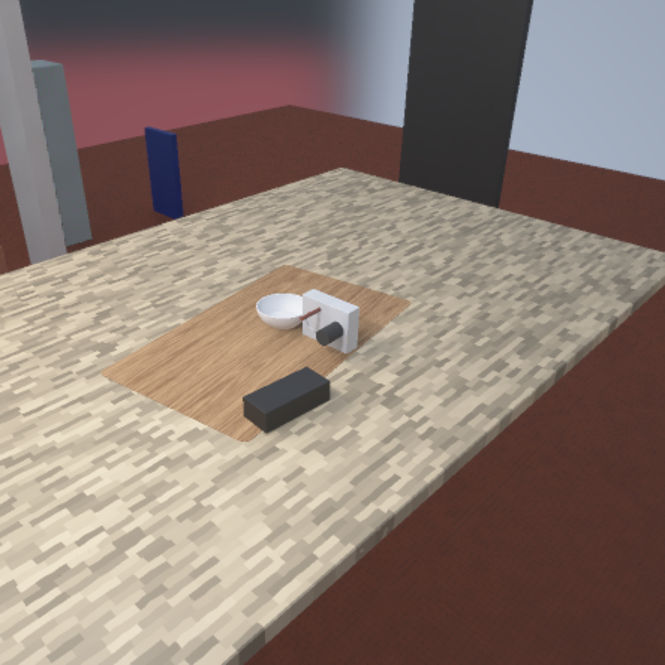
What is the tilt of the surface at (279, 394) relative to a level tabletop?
~0 deg
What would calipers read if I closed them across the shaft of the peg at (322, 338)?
~3 centimeters
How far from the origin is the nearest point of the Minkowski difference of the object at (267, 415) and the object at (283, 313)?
~16 centimeters
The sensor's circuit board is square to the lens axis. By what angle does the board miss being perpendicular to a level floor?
~30 deg
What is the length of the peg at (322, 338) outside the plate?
~4 centimeters
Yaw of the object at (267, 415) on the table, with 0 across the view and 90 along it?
~44 deg
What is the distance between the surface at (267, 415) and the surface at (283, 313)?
~34 centimeters
